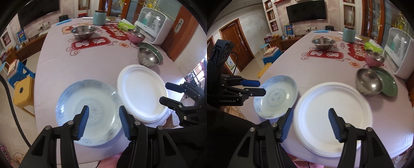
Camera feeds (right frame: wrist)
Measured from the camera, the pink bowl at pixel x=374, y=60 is 27 cm away.
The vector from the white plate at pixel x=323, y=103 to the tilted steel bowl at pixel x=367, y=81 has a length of 18 cm.
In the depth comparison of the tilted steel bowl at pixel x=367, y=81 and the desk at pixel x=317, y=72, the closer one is the tilted steel bowl.
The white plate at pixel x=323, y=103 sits 24 cm from the camera.
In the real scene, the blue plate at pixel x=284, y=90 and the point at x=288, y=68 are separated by 14 cm, point to point.
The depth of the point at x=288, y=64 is 39 cm.
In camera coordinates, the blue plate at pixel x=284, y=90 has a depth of 29 cm.
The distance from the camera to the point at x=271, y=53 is 105 cm.
